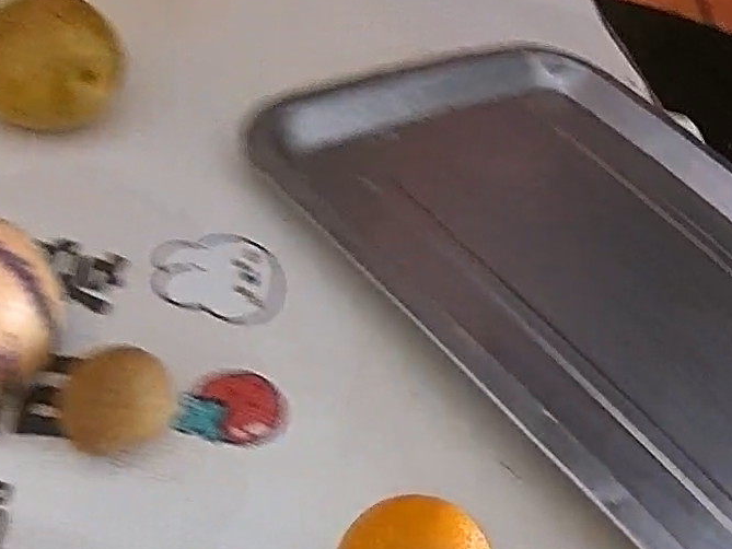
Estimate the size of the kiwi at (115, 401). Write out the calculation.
Actual span ≈ 2.5 cm
Opposite edges: (94, 353), (135, 447)
Apparent span = √((135 − 94)² + (447 − 353)²) = 103 px
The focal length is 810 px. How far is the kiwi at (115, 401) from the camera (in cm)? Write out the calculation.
Depth = focal length × actual span ÷ apparent span = 810 × 2.5 ÷ 103 = 19.7 cm
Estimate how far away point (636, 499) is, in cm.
21.8
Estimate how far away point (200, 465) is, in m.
0.205
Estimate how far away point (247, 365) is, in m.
0.231
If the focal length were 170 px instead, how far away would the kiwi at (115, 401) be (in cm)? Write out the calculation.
Depth = focal length × actual span ÷ apparent span = 170 × 2.5 ÷ 103 = 4.1 cm
